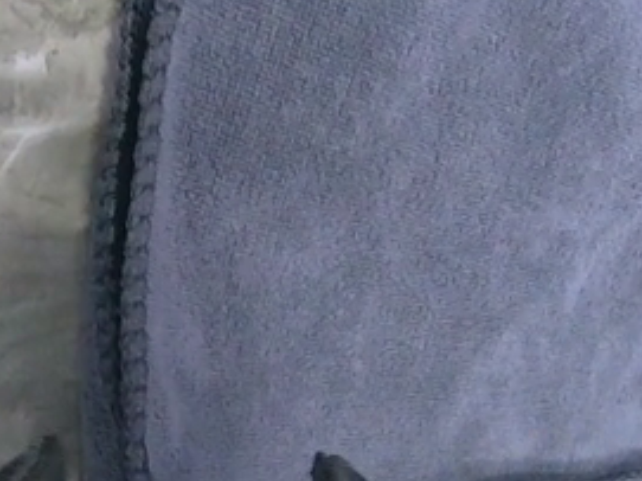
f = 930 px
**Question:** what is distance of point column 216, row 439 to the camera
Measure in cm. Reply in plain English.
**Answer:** Along the camera's viewing axis, point column 216, row 439 is 18.5 cm out.

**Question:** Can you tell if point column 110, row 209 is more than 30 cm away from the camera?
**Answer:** No

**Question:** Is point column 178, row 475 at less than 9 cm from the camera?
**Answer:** No

